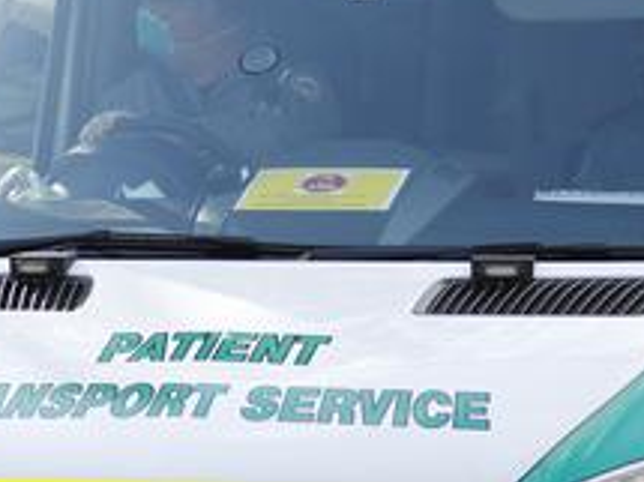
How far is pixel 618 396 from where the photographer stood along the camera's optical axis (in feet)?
19.4

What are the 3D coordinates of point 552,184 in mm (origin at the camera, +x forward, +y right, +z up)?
(6624, 421, 104)

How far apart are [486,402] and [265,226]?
846 mm

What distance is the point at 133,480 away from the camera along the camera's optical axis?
5.82 m

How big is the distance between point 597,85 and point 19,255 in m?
1.14

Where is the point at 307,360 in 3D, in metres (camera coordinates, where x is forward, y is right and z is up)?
(6.10, -0.03, -0.20)

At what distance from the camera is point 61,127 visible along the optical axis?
7.03 metres

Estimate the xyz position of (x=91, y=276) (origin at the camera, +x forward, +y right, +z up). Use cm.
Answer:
(648, -42, -6)

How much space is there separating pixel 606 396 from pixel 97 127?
147cm

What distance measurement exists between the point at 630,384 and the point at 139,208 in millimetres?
1202

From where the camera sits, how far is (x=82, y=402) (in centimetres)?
603

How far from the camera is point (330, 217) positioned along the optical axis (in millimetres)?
6614

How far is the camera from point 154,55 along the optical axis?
23.2ft

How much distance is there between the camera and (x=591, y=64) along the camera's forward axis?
6803 mm

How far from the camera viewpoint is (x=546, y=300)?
20.5 feet

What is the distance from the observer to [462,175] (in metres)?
6.66
